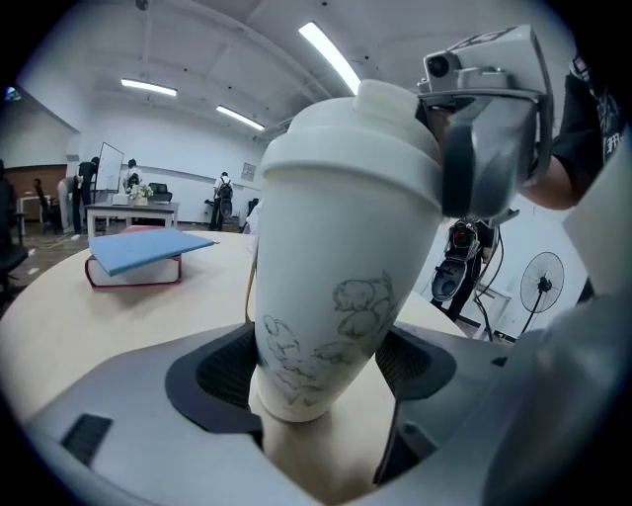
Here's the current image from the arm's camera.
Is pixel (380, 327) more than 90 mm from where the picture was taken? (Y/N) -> N.
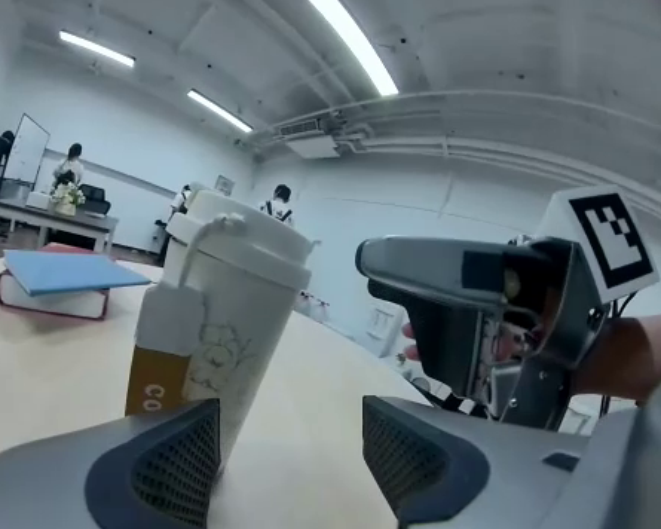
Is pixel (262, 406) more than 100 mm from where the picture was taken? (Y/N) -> Y.
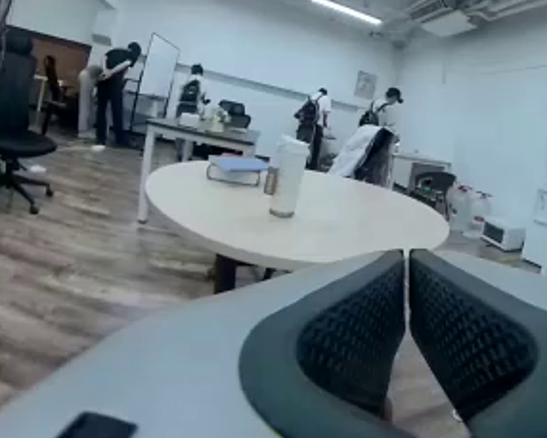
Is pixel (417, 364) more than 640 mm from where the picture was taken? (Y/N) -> Y.
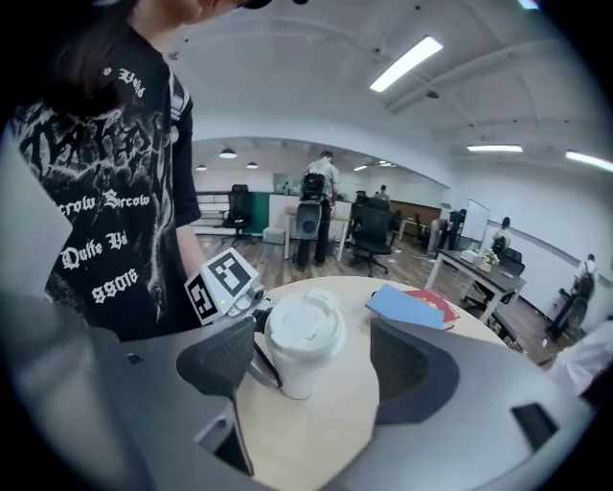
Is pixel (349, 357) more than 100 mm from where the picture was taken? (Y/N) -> Y.
